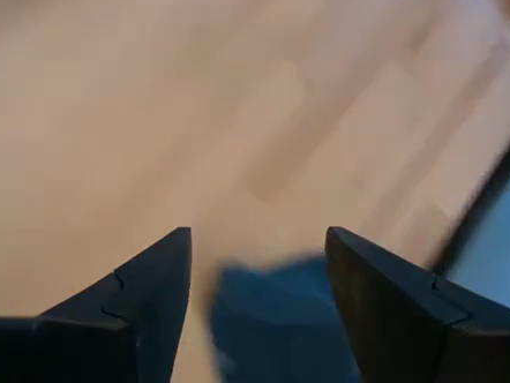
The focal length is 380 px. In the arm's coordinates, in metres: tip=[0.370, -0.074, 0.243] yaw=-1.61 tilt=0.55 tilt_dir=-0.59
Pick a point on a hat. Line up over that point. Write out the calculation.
Hat: pixel (274, 313)
Going straight down, the gripper lands at: (142, 229)
Gap right in the image ≈ 0.109 m
Gap up in the image ≈ -0.072 m
Image right, in the arm's axes = (cos(yaw), sin(yaw)) = (cos(-1.61), sin(-1.61)) = (-0.039, -0.999)
Image up, in the arm's axes = (-sin(yaw), cos(yaw)) = (0.999, -0.039)
Move = gap right * image right + gap up * image up = 0.109 * (-0.039, -0.999) + (-0.072) * (0.999, -0.039) = (-0.076, -0.106) m
New position = tip + move = (0.370, -0.074) + (-0.076, -0.106) = (0.294, -0.180) m
Distance to move = sqrt((-0.076)^2 + (-0.106)^2) = 0.130 m
Already lined up (within 0.02 m)? 0.130 >= 0.02, so no
